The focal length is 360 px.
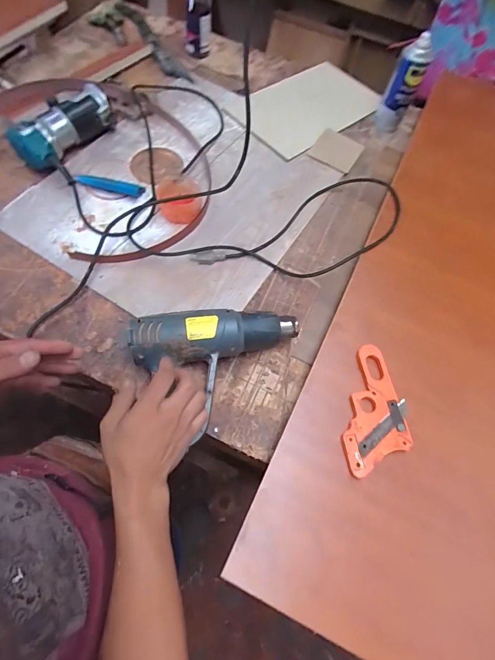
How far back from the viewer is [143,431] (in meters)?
0.39

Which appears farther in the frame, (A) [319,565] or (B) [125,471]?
(A) [319,565]

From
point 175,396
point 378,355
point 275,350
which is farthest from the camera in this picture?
point 275,350

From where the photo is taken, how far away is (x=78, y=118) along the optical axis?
72.9 cm

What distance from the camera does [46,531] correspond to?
329 mm

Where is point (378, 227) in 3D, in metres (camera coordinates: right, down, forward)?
(0.241, -0.188, 0.658)

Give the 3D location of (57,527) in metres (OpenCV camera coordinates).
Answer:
(-0.184, 0.191, 0.347)

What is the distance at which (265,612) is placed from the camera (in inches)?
39.75

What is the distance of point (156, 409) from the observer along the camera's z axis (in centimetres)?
39.6

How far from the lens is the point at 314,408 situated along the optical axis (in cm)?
50.4

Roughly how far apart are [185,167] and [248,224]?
0.17 meters

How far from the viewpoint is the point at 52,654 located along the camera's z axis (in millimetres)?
264

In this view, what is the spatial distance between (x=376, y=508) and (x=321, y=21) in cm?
218.9

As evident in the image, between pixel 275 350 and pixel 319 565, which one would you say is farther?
pixel 275 350

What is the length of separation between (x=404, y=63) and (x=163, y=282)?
27.16 inches

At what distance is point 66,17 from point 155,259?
0.81 meters

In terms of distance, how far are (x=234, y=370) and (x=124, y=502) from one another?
26.0 centimetres

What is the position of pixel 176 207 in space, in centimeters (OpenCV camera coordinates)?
(-12.9, -22.5, 65.6)

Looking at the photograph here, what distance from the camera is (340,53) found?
168.9 centimetres

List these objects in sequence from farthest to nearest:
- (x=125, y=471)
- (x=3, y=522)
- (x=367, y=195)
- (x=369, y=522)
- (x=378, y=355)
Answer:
(x=367, y=195) → (x=378, y=355) → (x=369, y=522) → (x=125, y=471) → (x=3, y=522)

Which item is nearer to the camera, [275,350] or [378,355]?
[378,355]

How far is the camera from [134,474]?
0.38m

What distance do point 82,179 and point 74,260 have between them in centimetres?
17.9
